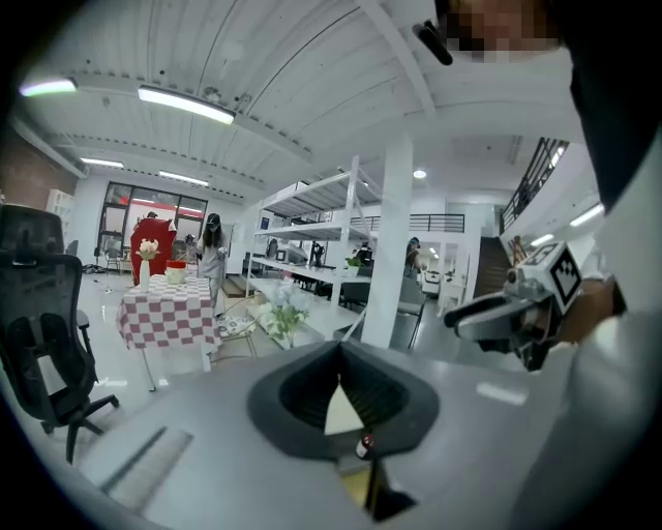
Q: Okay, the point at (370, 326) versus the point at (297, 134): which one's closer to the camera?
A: The point at (370, 326)
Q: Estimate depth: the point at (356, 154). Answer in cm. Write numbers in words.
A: One hundred eighty-three centimetres
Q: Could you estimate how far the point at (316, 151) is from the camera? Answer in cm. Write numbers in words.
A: Two hundred twenty-five centimetres
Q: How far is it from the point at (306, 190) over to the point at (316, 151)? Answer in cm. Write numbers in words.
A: One hundred thirty-one centimetres
